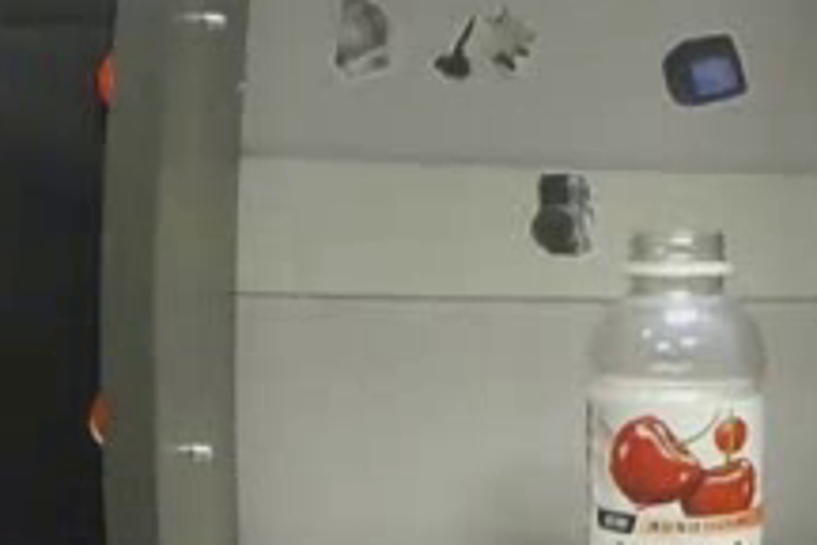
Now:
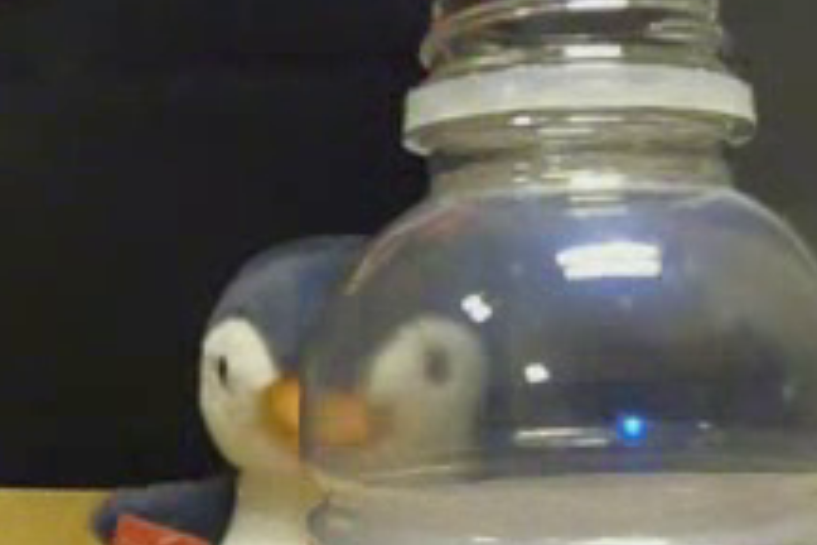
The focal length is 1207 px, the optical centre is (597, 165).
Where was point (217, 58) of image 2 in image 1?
[15, 531]
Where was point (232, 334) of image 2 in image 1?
out of view
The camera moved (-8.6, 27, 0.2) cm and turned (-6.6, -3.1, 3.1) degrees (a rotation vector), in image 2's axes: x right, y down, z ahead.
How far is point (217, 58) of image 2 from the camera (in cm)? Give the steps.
Match in image 1: (15, 531)
Lens distortion: too large to triangulate
Depth by eye ≈ 69.3 cm
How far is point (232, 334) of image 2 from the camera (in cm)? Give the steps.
Match in image 1: out of view, so can't triangulate
Depth by eye ≈ 36.2 cm
